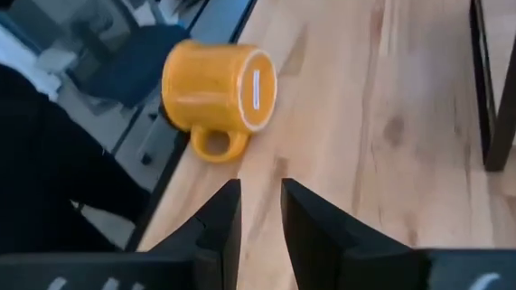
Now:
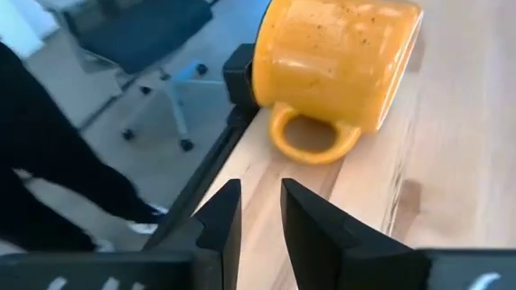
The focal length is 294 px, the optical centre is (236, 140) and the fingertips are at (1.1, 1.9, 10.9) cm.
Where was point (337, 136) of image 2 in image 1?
[230, 141]
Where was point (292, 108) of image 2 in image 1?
[201, 128]
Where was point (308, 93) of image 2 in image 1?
[205, 116]
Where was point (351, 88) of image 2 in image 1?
[222, 110]
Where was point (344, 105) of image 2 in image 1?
[224, 120]
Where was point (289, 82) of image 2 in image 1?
[191, 112]
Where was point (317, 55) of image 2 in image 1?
[198, 92]
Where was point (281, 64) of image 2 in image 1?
[181, 101]
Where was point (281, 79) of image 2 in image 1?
[185, 111]
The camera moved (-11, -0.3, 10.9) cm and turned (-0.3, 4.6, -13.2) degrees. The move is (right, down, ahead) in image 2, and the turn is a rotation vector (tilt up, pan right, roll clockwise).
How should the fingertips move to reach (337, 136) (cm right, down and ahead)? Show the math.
In image 1: (230, 141)
Lens distortion: small
Without the rotation = (230, 141) rotated by (0.3, -4.6, 13.2) degrees = (207, 135)
Disparity in x = 207 - 337 = -130 px
Pixels from centre = 207 - 236 = -29 px
Depth = (focal length * move right - pixels from centre * move ahead) / disparity = (294 * (-11) - (-29) * 10.9) / (-130) = (-3234 - (-316.1)) / (-130) = -2917.9 / (-130) = 22.4 cm
Right of the camera = (x - centre x) * depth / focal length = (337 - 236) * 22.4 / 294 = 7.7 cm
Down from the camera = (y - centre y) * depth / focal length = (136 - 140) * 22.4 / 294 = -0.3 cm
Offset = (right, down, depth) - fingertips = (7.7, -0.3, 22.4) - (1.1, 1.9, 10.9) = (6.6, -2.2, 11.5) cm
Between the fingers? no
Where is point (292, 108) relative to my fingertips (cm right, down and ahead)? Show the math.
In image 1: (201, 128)
Lens distortion: small
Without the rotation = (201, 128) rotated by (0.3, -4.6, 13.2) degrees = (181, 116)
Disparity in x = 181 - 292 = -111 px
Pixels from centre = 181 - 236 = -55 px
Depth = (focal length * move right - pixels from centre * move ahead) / disparity = (294 * (-11) - (-55) * 10.9) / (-111) = (-3234 - (-599.5)) / (-111) = -2634.5 / (-111) = 23.7 cm
Right of the camera = (x - centre x) * depth / focal length = (292 - 236) * 23.7 / 294 = 4.5 cm
Down from the camera = (y - centre y) * depth / focal length = (108 - 140) * 23.7 / 294 = -2.6 cm
Offset = (right, down, depth) - fingertips = (4.5, -2.6, 23.7) - (1.1, 1.9, 10.9) = (3.4, -4.5, 12.8) cm
Between the fingers? no
